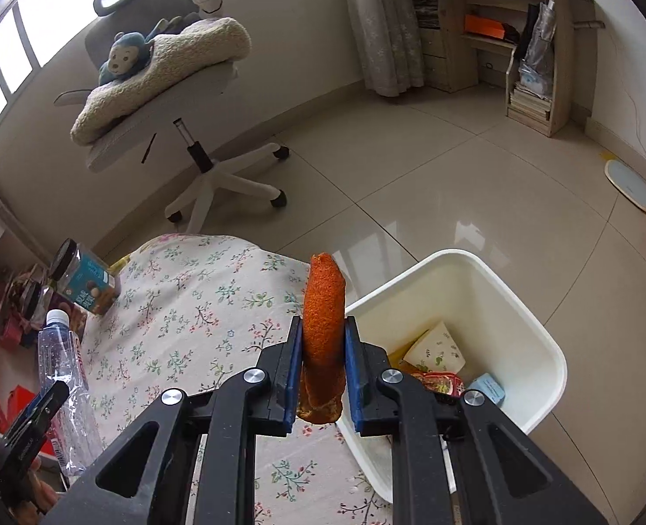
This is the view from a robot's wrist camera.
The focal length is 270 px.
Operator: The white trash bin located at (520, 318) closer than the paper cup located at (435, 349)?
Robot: yes
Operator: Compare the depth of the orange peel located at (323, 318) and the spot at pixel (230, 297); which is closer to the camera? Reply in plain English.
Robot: Checking the orange peel located at (323, 318) against the spot at pixel (230, 297), the one with less depth is the orange peel located at (323, 318).
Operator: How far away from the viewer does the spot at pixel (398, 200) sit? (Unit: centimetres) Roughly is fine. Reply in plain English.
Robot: The spot at pixel (398, 200) appears at a camera distance of 74 centimetres.
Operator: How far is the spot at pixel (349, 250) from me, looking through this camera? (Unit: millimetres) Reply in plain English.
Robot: The distance between the lens and the spot at pixel (349, 250) is 686 millimetres.
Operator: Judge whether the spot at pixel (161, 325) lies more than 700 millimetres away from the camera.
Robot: no
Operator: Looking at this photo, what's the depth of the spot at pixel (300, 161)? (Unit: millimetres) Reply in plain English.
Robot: In camera coordinates, the spot at pixel (300, 161) has a depth of 1009 millimetres.
